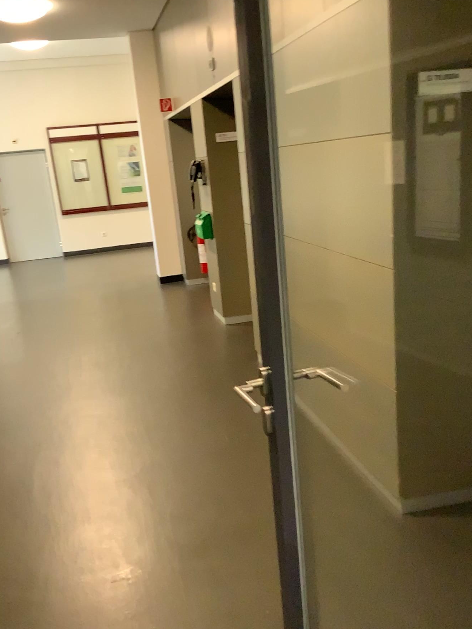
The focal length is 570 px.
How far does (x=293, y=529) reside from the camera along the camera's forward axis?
146 centimetres

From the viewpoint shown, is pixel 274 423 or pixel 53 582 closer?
pixel 274 423

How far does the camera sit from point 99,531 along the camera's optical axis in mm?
2560

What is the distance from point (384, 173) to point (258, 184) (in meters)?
1.11

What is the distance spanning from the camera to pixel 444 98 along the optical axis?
2109 mm

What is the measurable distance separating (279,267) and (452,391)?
1464 millimetres

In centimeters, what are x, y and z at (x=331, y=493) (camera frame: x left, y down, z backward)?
(-45, 84, -270)

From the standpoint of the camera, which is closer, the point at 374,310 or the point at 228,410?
the point at 374,310

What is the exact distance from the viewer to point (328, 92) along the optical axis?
8.10ft

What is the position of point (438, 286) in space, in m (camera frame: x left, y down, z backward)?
(-0.81, -0.11, -2.29)

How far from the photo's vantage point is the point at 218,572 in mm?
2259

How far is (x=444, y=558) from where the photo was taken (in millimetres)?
2240

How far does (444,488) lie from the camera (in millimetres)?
2545

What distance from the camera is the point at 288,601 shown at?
1.51 meters

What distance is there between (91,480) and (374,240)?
187 cm

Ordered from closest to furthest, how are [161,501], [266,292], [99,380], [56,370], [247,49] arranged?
[247,49] → [266,292] → [161,501] → [99,380] → [56,370]

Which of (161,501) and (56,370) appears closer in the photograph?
(161,501)

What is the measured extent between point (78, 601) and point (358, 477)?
1.37 m

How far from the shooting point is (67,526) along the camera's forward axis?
262 centimetres

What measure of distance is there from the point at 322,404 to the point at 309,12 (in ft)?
6.50

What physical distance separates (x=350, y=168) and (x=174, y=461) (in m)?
1.77

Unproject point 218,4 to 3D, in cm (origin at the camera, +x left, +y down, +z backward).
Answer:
(13, -226, -412)

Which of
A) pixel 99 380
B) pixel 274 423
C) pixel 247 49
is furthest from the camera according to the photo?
pixel 99 380
